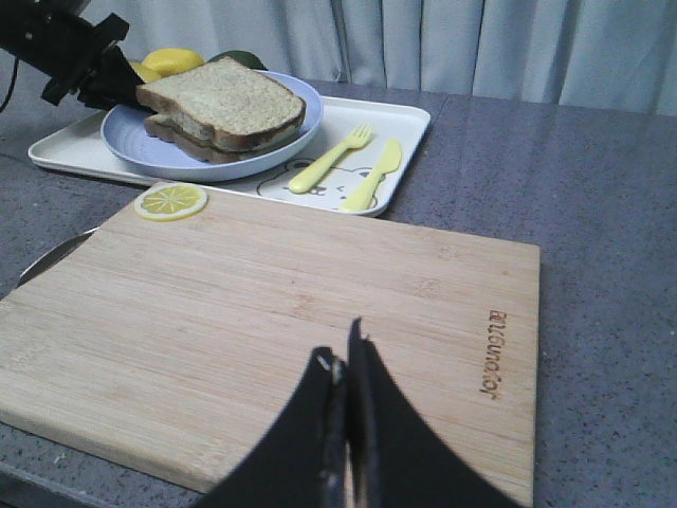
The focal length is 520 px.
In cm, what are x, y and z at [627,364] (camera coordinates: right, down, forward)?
(16.8, 7.2, 30.8)

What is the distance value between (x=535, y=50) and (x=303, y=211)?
1.343ft

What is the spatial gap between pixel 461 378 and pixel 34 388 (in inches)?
8.96

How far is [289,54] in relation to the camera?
0.769m

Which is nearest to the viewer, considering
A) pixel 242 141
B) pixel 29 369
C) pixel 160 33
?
pixel 29 369

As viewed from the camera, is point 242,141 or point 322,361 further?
point 242,141

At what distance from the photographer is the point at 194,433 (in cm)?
25.5

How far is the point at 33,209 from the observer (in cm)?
46.4

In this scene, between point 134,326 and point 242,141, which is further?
point 242,141

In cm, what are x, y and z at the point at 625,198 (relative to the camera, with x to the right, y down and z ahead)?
(25.4, -4.0, 46.9)

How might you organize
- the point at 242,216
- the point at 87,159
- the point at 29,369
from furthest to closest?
the point at 87,159
the point at 242,216
the point at 29,369

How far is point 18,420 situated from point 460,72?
612mm

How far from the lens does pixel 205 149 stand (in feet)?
1.587

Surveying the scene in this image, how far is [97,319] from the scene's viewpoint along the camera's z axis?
32.1 centimetres

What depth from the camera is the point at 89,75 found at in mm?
523

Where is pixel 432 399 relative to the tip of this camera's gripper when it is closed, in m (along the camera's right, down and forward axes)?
(0.046, 0.049, 0.152)

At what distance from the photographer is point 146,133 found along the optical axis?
551 millimetres

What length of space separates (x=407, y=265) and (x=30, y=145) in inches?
18.20

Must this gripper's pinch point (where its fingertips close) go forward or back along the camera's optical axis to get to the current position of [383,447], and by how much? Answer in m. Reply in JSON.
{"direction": "back", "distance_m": 0.043}

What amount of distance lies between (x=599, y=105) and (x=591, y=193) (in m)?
0.234

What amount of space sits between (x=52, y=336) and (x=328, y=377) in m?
0.274

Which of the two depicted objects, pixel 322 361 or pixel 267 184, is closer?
pixel 322 361

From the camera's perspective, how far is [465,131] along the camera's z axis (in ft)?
1.966

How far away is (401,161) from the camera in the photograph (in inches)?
20.60

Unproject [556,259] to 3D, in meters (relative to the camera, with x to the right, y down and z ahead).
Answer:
(0.162, 0.013, 0.394)

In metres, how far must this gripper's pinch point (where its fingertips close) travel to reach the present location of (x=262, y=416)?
0.161

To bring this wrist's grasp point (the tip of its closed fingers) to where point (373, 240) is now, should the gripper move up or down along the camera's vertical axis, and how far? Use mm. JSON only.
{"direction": "up", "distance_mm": 34}
